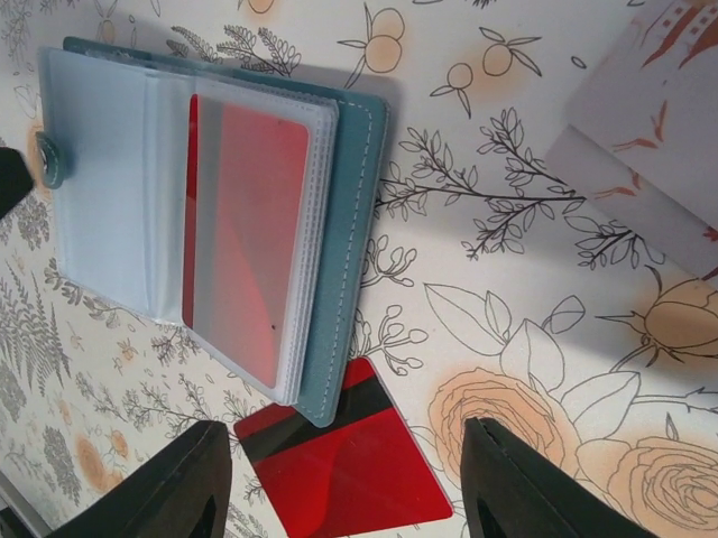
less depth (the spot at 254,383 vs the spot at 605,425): spot at 605,425
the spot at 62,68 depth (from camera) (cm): 17.1
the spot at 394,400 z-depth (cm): 14.5
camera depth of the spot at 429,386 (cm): 13.7
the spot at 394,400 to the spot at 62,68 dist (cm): 16.6
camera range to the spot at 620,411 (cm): 10.8
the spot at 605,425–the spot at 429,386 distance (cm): 4.5
